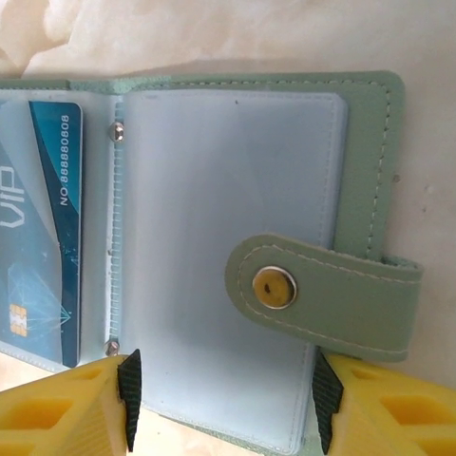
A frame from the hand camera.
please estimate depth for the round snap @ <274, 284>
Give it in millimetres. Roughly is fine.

Roughly 90mm.

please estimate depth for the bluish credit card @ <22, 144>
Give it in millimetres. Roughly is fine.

Roughly 118mm.

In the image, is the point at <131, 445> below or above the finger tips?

Below.

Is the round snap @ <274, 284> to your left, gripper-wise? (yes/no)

No.

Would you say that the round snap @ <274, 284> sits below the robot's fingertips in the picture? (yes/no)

No.

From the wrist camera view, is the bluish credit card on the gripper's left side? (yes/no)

Yes.

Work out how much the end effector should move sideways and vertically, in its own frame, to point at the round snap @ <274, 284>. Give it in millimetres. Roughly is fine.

11mm to the right, then 22mm up.

